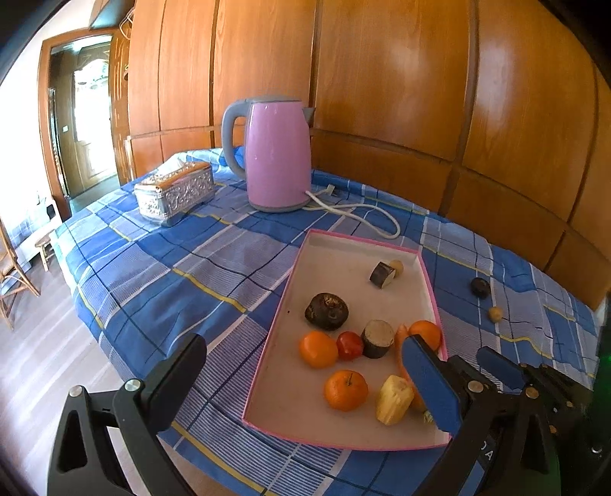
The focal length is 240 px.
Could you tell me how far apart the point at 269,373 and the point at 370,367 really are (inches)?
The direct distance between the point at 269,373 and the point at 370,367 works out to 4.1 in.

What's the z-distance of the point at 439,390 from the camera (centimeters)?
The point at 439,390 lies at roughly 7.0 cm from the camera.

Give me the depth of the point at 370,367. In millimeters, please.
The point at 370,367 is at a depth of 226 mm.

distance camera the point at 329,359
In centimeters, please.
The z-distance from the camera to the point at 329,359 is 21.1 cm.

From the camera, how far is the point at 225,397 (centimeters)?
In camera coordinates, the point at 225,397 has a depth of 19.4 cm.

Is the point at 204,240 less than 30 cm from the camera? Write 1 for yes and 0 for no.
0

